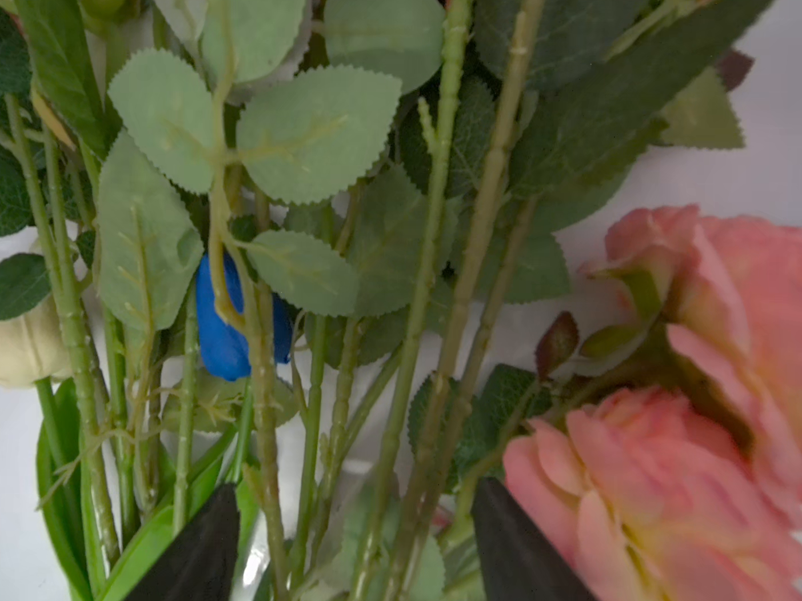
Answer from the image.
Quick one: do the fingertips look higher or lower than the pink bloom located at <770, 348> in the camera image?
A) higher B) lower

B

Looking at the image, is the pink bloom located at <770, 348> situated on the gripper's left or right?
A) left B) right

B

